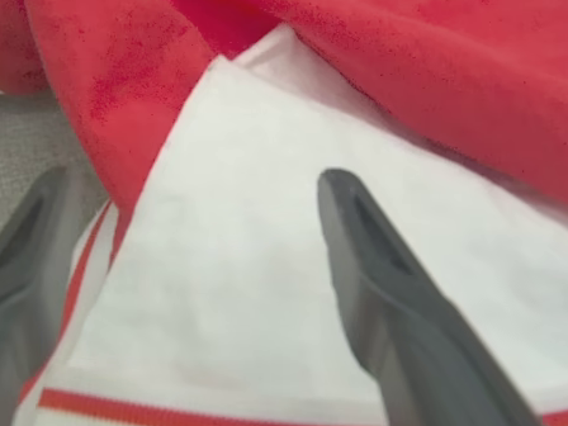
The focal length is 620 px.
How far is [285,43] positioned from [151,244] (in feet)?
0.222

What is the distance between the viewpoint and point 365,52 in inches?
5.92

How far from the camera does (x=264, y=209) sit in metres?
0.132

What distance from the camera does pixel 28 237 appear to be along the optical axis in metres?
0.084

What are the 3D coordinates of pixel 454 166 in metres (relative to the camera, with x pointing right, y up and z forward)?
(0.040, 0.011, 0.150)

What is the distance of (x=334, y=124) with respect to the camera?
5.86 inches

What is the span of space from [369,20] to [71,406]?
0.358 feet

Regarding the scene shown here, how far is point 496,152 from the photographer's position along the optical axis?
14.5 centimetres

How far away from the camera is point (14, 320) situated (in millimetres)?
74

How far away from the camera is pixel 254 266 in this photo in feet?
0.413

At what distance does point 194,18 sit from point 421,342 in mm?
117

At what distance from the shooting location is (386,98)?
0.499 ft

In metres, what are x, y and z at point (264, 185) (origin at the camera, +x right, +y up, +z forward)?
(-0.004, 0.006, 0.134)

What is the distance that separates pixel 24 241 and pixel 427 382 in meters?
0.055

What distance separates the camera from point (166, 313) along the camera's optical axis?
0.122 meters

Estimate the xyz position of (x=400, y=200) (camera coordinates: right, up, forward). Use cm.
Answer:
(2.6, 0.3, 14.4)
